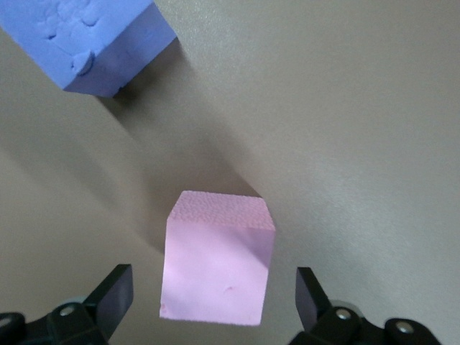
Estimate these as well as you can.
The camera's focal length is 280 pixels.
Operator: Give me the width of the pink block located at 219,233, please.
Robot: ~57 millimetres
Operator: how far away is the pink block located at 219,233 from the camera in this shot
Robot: ~151 millimetres
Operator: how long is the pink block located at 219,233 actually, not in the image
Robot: ~82 millimetres
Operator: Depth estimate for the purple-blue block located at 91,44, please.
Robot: ~128 millimetres
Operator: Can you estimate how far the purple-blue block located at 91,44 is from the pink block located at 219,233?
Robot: ~111 millimetres
